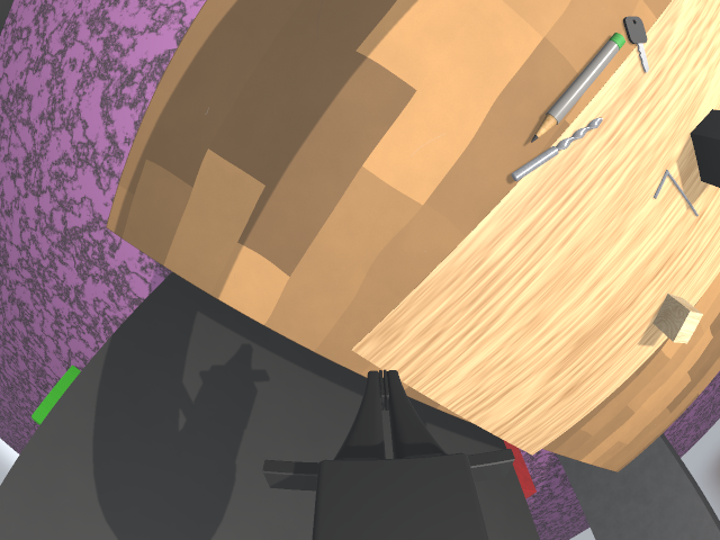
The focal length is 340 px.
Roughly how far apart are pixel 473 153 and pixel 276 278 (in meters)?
0.16

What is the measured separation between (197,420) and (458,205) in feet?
1.24

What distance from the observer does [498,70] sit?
17.3cm

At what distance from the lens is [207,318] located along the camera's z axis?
50.7cm

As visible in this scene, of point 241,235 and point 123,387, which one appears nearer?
point 241,235

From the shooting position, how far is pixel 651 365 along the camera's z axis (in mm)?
293

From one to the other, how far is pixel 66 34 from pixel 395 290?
1425mm

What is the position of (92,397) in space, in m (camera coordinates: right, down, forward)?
(-0.301, 0.144, 0.276)

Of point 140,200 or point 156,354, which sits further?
point 156,354

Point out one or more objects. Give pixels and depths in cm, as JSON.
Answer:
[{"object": "block", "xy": [677, 318], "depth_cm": 23.0}, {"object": "pen", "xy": [581, 84], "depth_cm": 16.5}, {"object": "hex key", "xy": [678, 188], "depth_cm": 19.9}]

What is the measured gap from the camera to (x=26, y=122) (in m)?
0.76

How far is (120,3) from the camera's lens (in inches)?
25.42

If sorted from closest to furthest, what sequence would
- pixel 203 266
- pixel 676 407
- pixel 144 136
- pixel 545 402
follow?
pixel 144 136, pixel 203 266, pixel 545 402, pixel 676 407

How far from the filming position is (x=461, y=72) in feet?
0.57

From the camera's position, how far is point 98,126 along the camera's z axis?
2.691ft

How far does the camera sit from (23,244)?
976mm

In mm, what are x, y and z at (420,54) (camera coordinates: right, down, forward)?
(36, -128, 170)

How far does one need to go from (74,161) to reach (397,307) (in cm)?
129.0
